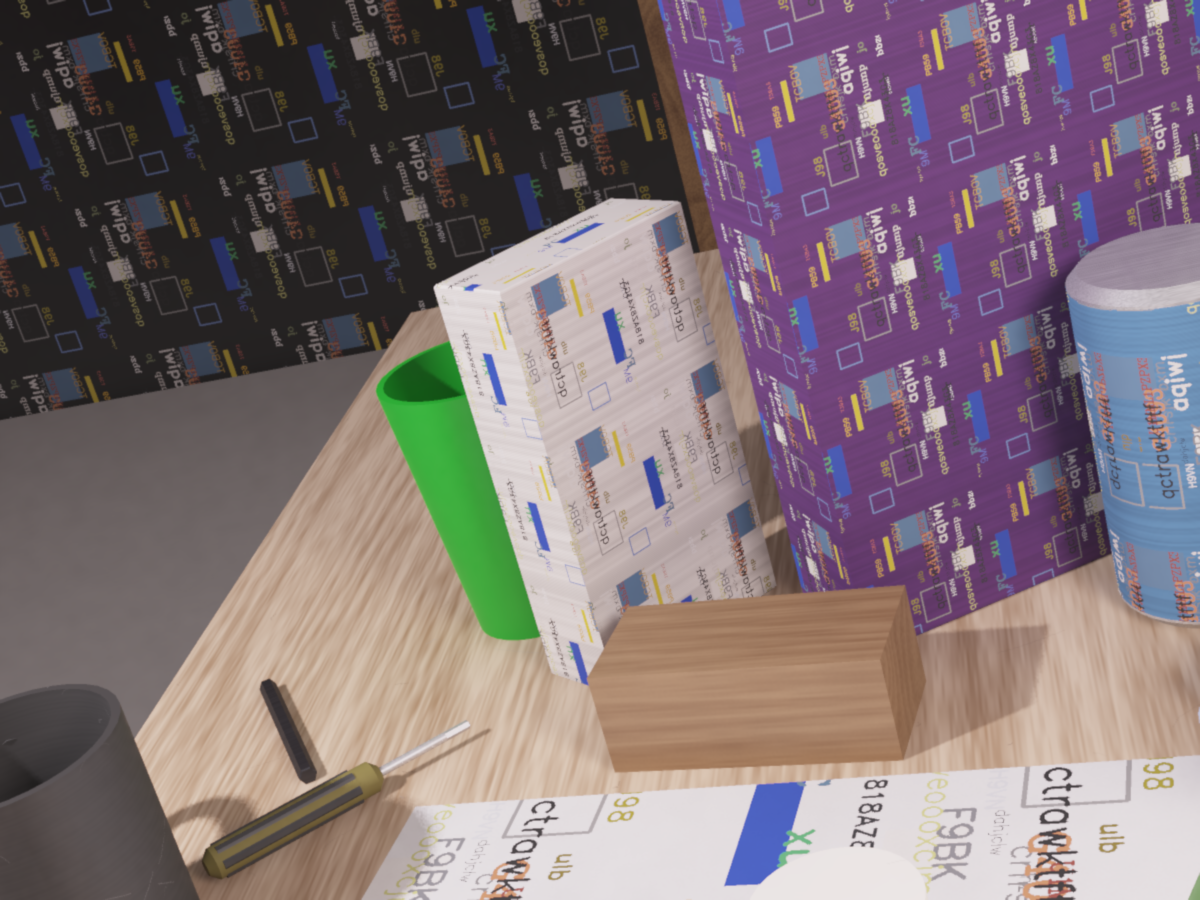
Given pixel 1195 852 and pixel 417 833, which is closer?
pixel 1195 852

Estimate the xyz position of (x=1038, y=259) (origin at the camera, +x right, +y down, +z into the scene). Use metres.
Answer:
(0.150, -0.065, 0.649)

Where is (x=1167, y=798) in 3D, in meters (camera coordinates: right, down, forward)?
(0.165, 0.102, 0.554)

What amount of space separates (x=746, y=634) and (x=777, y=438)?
0.08 metres

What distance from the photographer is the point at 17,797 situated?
546 mm

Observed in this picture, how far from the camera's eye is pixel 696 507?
705mm

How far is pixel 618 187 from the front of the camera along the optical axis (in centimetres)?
333.0

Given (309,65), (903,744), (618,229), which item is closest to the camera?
(903,744)

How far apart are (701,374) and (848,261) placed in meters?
0.09

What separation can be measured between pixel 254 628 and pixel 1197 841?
0.44 metres

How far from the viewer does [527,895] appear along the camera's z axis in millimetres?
592

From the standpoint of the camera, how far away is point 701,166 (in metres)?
0.65

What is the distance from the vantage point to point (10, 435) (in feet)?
12.01

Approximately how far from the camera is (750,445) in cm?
87.4

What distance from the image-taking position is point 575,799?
0.64 m

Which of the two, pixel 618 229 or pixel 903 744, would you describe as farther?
pixel 618 229

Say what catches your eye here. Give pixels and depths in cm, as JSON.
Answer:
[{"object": "box", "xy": [606, 424], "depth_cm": 67.1}]

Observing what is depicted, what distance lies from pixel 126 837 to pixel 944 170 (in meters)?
0.34
